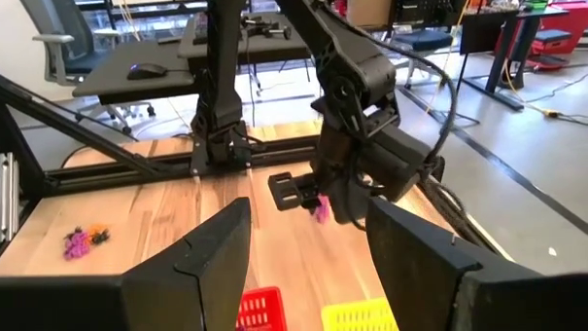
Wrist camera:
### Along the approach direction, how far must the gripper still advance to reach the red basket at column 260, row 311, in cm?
About 19.0 cm

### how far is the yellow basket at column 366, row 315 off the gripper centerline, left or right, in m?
Right by 0.083 m

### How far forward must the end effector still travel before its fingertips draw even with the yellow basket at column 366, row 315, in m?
About 0.169 m

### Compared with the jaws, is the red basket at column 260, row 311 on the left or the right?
Left

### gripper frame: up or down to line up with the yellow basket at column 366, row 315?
Down

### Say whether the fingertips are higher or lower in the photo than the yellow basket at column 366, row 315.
Higher

